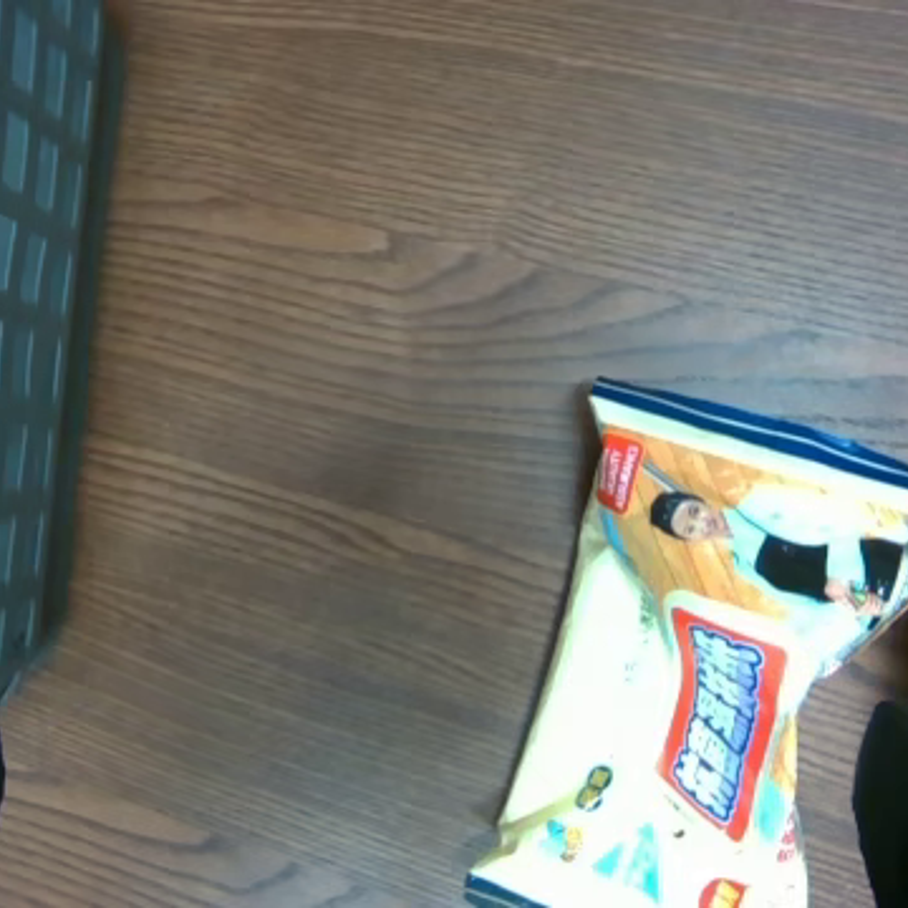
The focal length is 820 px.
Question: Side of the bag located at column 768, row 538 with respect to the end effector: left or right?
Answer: Measured against the claw, the bag located at column 768, row 538 lies right.

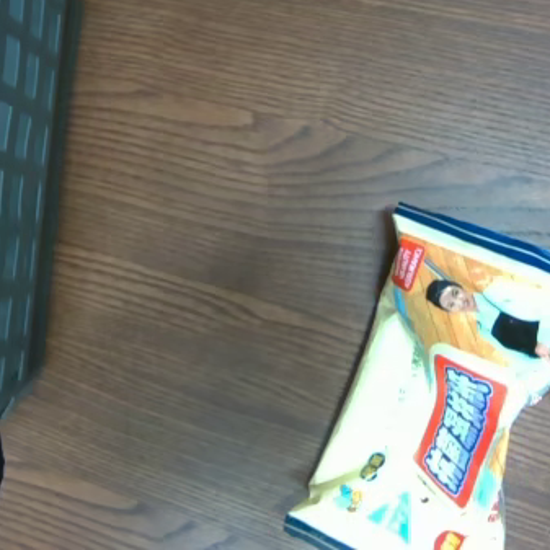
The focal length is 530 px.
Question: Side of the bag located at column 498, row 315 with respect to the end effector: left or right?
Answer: Measured against the claw, the bag located at column 498, row 315 lies right.

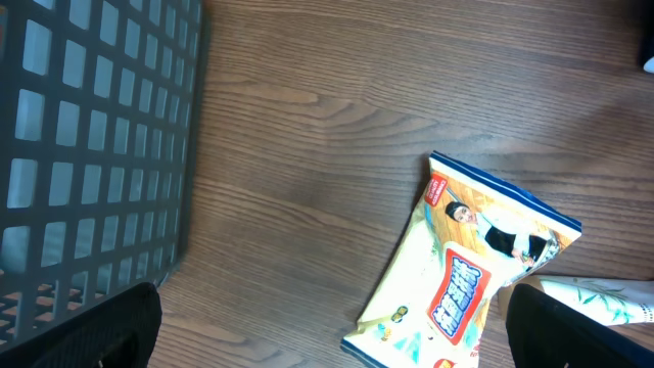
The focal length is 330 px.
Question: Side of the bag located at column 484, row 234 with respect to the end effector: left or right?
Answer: Measured against the claw, the bag located at column 484, row 234 lies right.

